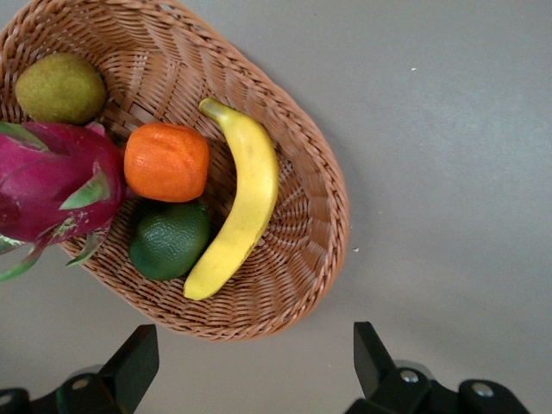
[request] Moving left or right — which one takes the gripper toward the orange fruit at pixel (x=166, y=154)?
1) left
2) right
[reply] 1) left
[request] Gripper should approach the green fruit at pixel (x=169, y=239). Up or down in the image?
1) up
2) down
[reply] 1) up
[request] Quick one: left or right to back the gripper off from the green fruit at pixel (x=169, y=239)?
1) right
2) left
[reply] 1) right
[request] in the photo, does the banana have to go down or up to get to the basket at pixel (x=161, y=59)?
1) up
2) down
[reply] 1) up
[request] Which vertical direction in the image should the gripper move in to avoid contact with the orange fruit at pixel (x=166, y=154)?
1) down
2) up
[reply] 1) down
